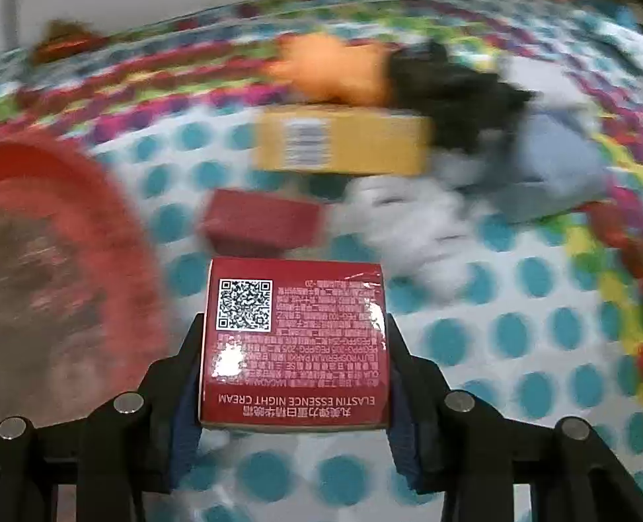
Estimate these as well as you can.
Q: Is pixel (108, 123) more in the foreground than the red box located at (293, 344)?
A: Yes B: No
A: B: No
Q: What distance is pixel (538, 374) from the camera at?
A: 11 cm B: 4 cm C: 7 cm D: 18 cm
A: D: 18 cm
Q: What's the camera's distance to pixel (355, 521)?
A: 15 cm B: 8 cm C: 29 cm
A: A: 15 cm
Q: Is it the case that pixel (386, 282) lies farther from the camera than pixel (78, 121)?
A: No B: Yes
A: A: No
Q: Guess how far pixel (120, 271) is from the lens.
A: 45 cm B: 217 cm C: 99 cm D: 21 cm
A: D: 21 cm
